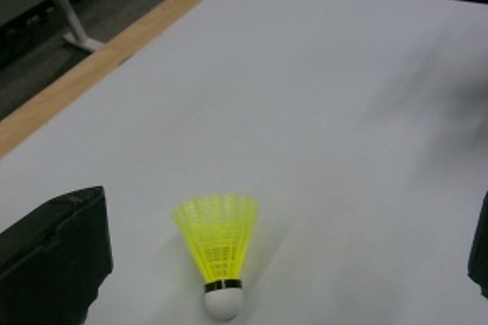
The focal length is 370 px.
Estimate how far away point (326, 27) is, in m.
0.46
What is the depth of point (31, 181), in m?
0.37
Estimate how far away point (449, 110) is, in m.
0.35
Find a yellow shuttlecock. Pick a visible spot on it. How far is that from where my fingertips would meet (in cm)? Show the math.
Where the fingertips would meet: pixel (289, 209), depth ≈ 11.2 cm
Yellow shuttlecock: pixel (214, 219), depth ≈ 25.1 cm
Ahead = object depth - fingertip depth = 25.1 - 11.2 = 13.9 cm
Right of the fingertips ≈ -3.8 cm
Down from the fingertips ≈ 1.5 cm
Straight-line distance = √(ahead² + right² + down²) = √(13.9² + (-3.8)² + 1.5²) = 14.5 cm
